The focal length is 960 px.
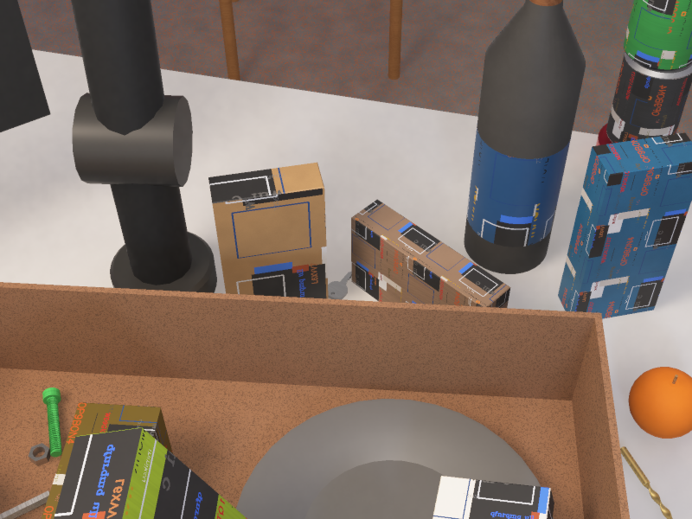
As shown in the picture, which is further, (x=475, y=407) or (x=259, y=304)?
(x=475, y=407)

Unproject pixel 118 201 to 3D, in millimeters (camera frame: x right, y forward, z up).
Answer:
(-205, 864, 52)

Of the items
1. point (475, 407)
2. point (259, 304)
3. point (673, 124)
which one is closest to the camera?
point (259, 304)

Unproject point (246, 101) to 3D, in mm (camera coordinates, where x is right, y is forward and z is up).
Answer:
(-124, 1187, 195)

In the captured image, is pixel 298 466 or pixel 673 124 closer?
pixel 298 466

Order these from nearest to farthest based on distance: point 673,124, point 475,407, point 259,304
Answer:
point 259,304 → point 475,407 → point 673,124

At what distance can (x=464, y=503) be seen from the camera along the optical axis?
72.6 centimetres

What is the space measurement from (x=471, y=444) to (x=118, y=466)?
32.8 cm

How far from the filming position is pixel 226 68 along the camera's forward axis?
2326mm

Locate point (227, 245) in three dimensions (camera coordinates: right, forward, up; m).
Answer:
(-0.107, 0.863, 0.013)

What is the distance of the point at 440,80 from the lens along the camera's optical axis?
7.496 ft

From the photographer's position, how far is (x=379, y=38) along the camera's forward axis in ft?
7.90

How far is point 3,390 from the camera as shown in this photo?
88.6 centimetres

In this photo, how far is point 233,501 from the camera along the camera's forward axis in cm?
80.6

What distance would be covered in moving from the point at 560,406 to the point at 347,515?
222 mm

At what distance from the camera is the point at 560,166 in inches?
35.33

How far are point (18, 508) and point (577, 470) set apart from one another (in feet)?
1.55

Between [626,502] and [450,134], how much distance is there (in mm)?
570

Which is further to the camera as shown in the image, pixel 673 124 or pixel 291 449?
pixel 673 124

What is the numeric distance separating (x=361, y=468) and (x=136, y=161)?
1.060 feet

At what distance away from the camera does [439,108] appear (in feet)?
7.26

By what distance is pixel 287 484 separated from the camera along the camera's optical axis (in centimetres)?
80.4

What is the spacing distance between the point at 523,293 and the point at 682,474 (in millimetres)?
235
